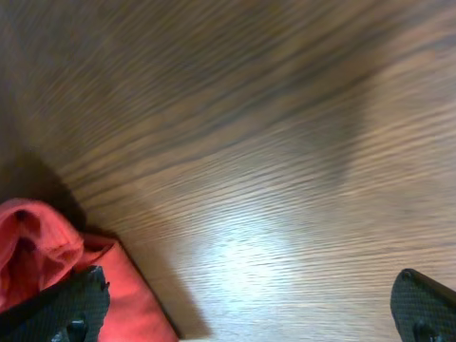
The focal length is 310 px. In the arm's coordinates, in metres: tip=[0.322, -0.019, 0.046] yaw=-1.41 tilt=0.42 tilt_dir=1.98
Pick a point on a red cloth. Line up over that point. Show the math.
Red cloth: pixel (15, 237)
Spot straight below the gripper: (301, 188)
Error right in the image ≈ -0.173 m
Error up in the image ≈ -0.059 m
Image right, in the arm's axes = (cos(yaw), sin(yaw)) = (cos(-1.41), sin(-1.41)) = (0.160, -0.987)
Image up, in the arm's axes = (-sin(yaw), cos(yaw)) = (0.987, 0.160)
Move = error right × image right + error up × image up = -0.173 × (0.160, -0.987) + (-0.059) × (0.987, 0.160) = (-0.086, 0.161) m
Target = tip + move = (0.322, -0.019) + (-0.086, 0.161) = (0.236, 0.142) m
Length of the move = √((-0.086)² + 0.161²) = 0.183 m
Already lined up (within 0.02 m)? 0.183 ≥ 0.02, so no
